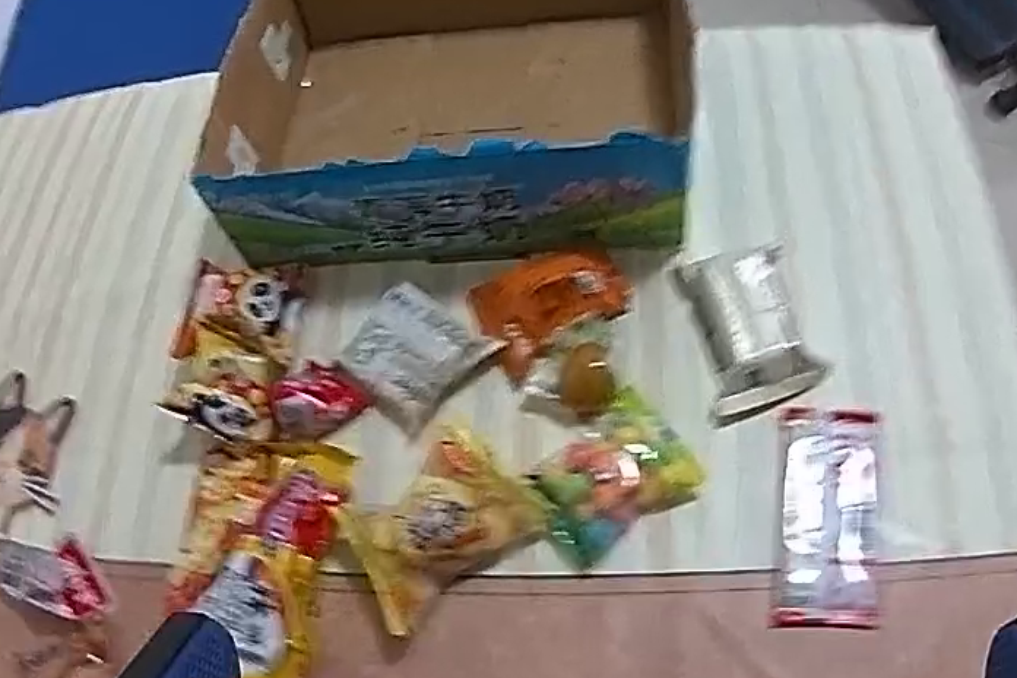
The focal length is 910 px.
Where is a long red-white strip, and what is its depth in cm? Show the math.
Location: (832, 516)
Edges: (779, 517), (879, 519)
Size in pixels = √((879 − 779)² + (519 − 517)²) = 100 px
Physical size ≈ 6.1 cm
Depth = focal length × physical size ÷ size in pixels = 910 × 6.1 ÷ 100 = 55.5 cm
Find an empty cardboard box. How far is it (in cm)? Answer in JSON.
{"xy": [459, 85], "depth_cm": 69.5}
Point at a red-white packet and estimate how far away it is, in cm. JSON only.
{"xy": [50, 574], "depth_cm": 50.1}
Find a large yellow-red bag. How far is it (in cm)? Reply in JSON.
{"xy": [262, 553], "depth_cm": 48.9}
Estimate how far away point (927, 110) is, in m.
0.676
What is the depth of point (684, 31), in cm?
59.9
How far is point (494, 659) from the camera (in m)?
0.493
